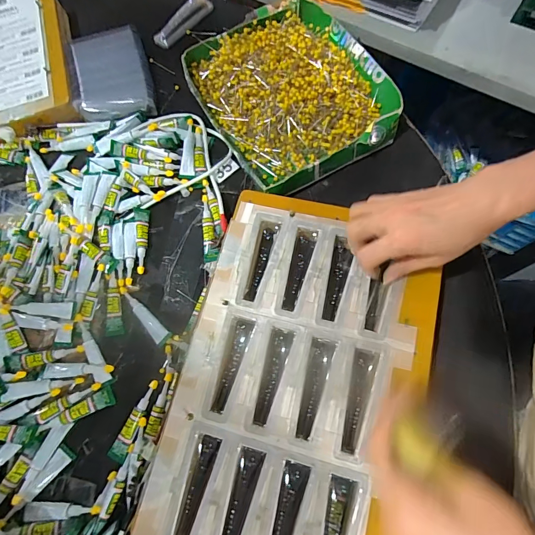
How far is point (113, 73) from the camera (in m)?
0.493
